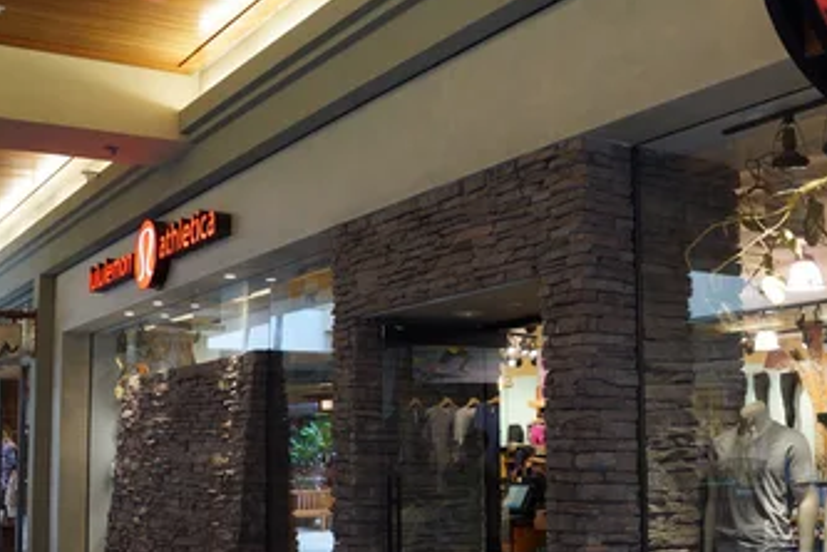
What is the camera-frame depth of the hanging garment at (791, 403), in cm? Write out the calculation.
Edges: (789, 371), (794, 427)
Physical size parallel to the image plane ≈ 23.8 cm
Apparent size = √((794 - 789)² + (427 - 371)²) = 56 px
Focal length ≈ 1210 px
Distance = focal length · physical size / apparent size = 1210 · 23.8 / 56 = 514.2 cm
